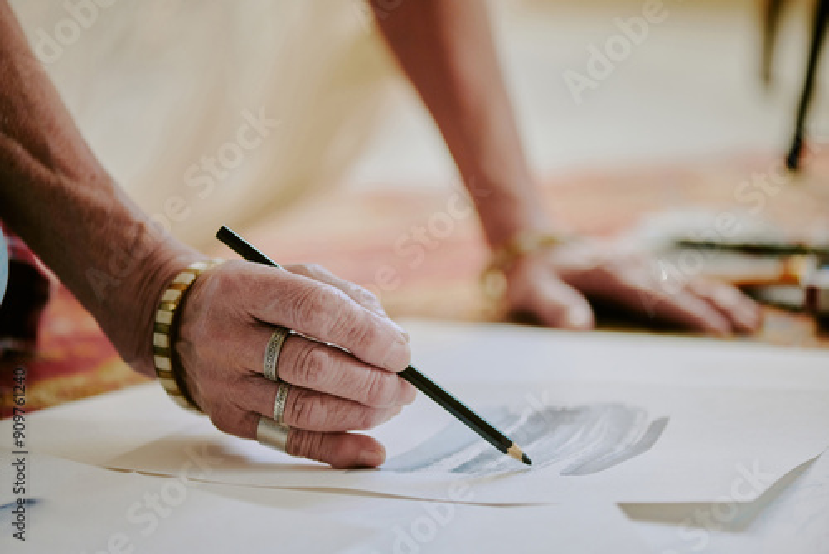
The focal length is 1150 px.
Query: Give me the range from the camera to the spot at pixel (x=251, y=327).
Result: Approx. 47.9 centimeters
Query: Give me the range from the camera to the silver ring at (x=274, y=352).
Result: Approx. 47.3 centimeters
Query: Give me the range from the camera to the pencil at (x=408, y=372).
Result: Approx. 48.0 centimeters
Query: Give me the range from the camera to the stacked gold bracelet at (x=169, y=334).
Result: Approx. 49.9 centimeters
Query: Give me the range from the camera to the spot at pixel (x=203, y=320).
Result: Approx. 48.6 centimeters
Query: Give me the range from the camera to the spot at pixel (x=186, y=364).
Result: Approx. 50.4 centimeters
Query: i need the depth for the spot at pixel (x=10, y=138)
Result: Approx. 52.4 centimeters
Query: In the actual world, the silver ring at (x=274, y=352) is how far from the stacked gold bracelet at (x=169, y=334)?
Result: Approx. 5.5 centimeters
